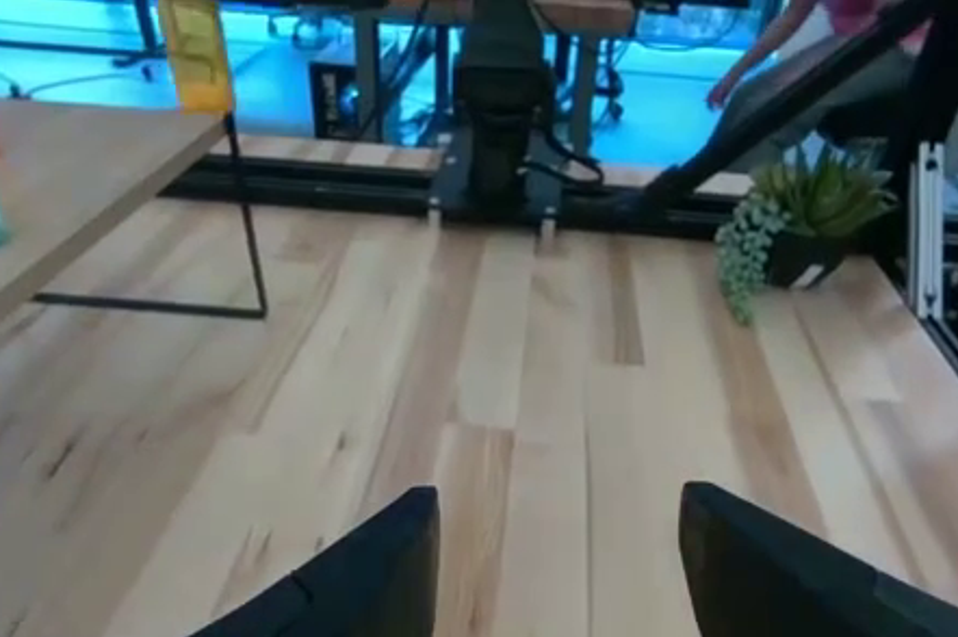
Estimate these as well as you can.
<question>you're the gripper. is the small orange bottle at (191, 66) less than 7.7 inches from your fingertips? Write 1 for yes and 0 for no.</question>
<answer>0</answer>
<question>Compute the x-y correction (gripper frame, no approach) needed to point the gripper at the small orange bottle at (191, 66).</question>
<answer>left: 5.2 inches / up: 3.3 inches</answer>
